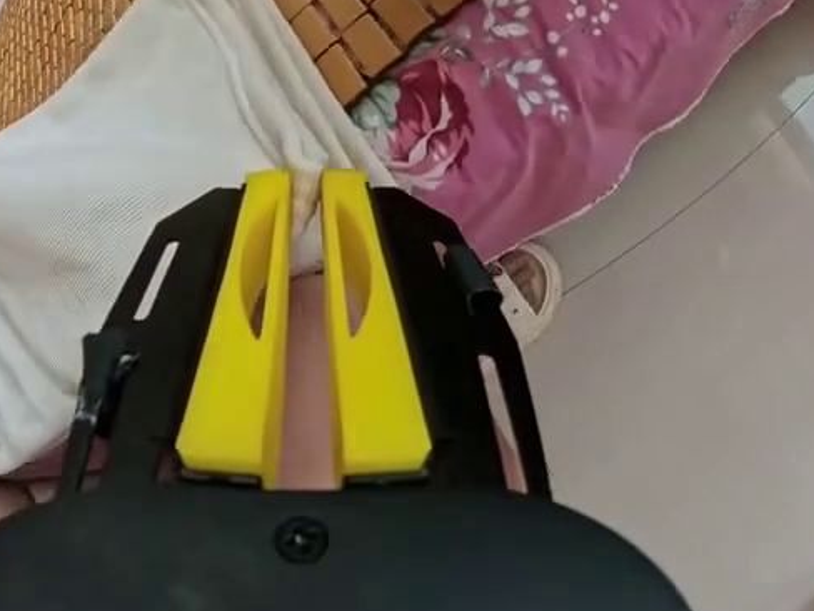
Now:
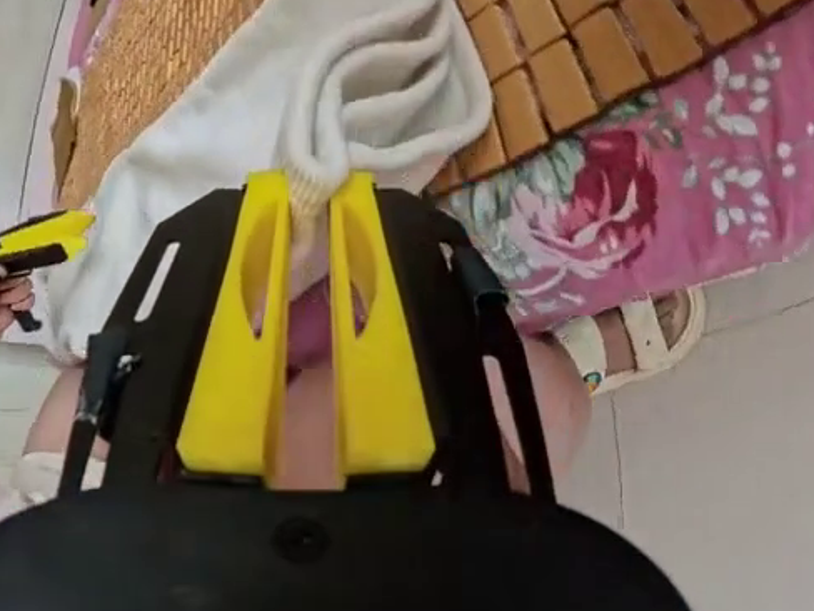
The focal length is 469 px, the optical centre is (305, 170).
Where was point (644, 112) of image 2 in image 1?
[437, 44]
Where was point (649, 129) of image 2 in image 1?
[444, 53]
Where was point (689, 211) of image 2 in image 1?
[495, 105]
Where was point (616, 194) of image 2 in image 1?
[432, 110]
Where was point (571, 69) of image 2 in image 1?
[376, 32]
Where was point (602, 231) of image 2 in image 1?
[430, 143]
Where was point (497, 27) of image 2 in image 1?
[314, 20]
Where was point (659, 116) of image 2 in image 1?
[449, 42]
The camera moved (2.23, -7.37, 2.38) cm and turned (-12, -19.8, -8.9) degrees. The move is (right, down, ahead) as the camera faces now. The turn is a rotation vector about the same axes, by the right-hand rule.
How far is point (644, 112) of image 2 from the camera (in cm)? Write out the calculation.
Match in image 1: (437, 44)
Lens distortion: too large to triangulate
Depth by eye ≈ 16.8 cm
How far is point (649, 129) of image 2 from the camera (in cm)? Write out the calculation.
Match in image 1: (444, 53)
Lens distortion: too large to triangulate
Depth by eye ≈ 16.7 cm
